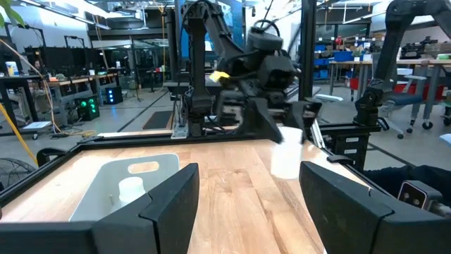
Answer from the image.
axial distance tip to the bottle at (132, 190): 0.19 meters
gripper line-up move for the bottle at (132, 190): left: 0.16 meters, down: 0.15 meters
